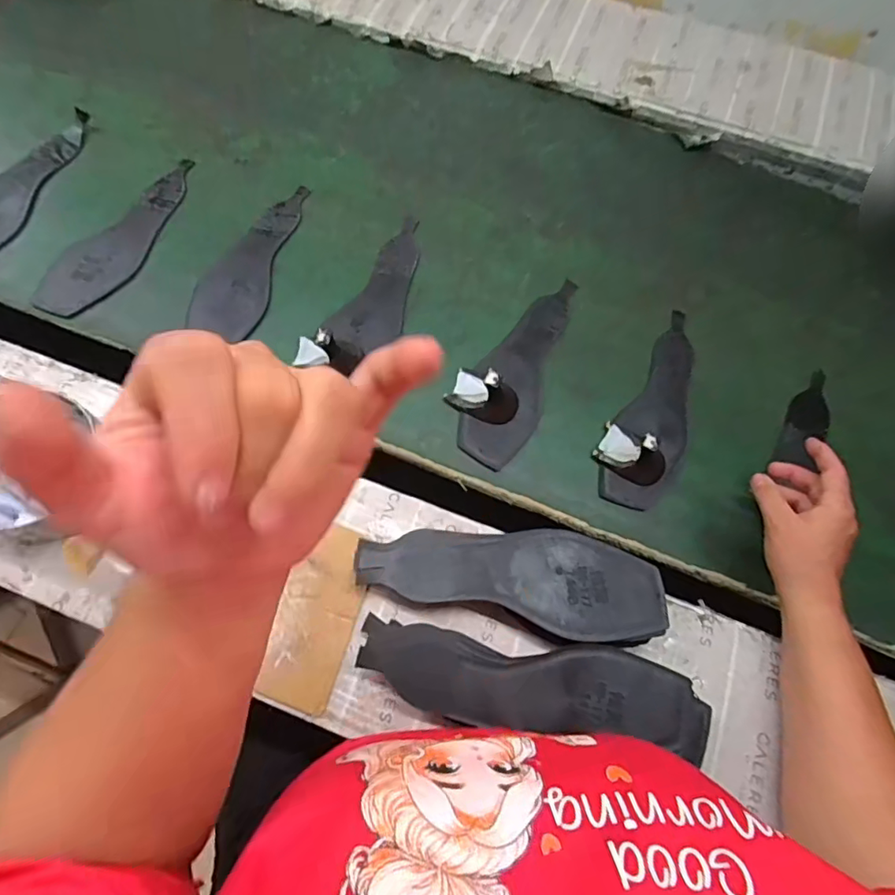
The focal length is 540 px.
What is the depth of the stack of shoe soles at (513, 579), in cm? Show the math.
Edges: (357, 546), (669, 621)
Real size ≈ 26.1 cm
Apparent size = √((669 − 357)² + (621 − 546)²) = 321 px
Distance from the camera = focal length × real size ÷ apparent size = 540 × 26.1 ÷ 321 = 43.9 cm
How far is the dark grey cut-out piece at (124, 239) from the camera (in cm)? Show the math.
Edges: (33, 306), (186, 189)
Real size ≈ 21.5 cm
Apparent size = √((186 − 33)² + (306 − 189)²) = 193 px
Distance from the camera = focal length × real size ÷ apparent size = 540 × 21.5 ÷ 193 = 60.2 cm
